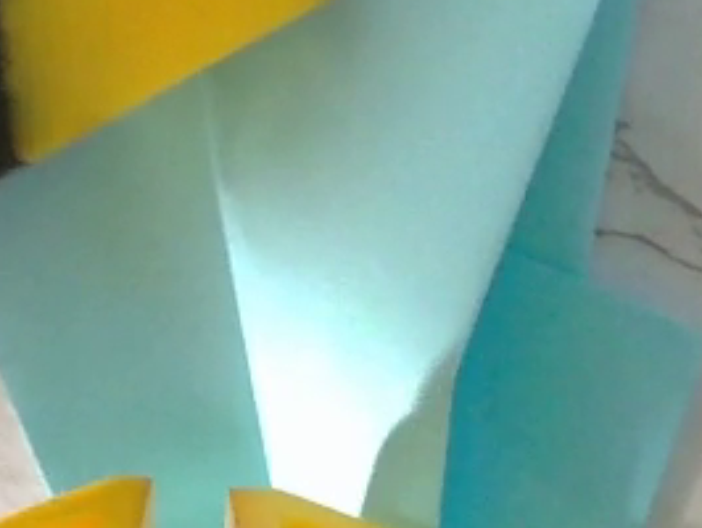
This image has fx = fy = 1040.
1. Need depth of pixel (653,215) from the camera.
9.5 centimeters.
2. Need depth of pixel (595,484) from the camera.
10.3 centimeters.
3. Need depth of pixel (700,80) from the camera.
9.1 centimeters.
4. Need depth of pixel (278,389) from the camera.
11.9 centimeters.
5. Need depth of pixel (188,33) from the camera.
7.7 centimeters.
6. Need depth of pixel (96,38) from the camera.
7.0 centimeters.
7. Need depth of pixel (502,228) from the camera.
10.0 centimeters.
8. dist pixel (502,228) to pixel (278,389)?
3.4 centimeters.
